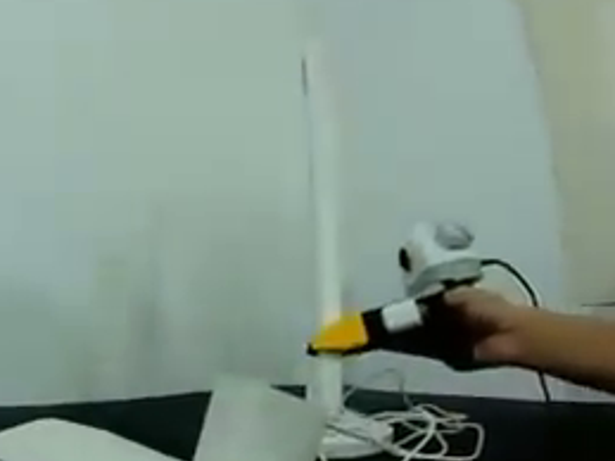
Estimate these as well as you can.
Q1. Could you estimate how far the surface at (13,241) is from the camera? (in centimetres) Format: JSON
A1. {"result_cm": 55.3}

Q2. How do the surface at (295,74) and the surface at (89,131) compare, which is closer to the camera? Format: JSON
A2. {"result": "surface at (89,131)"}

Q3. From this vantage point, how far off is the surface at (134,264)? (in centimetres) Format: JSON
A3. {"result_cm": 70.0}

Q4. How far are the surface at (485,100) and the surface at (383,340) from each other? (in centimetres) Format: JSON
A4. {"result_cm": 60.8}

Q5. What distance is the surface at (476,98) from the camera at? (in centimetres) Format: JSON
A5. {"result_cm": 87.0}

Q6. I need to know which of the surface at (485,100) and the surface at (383,340) is farther from the camera. Format: JSON
A6. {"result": "surface at (485,100)"}

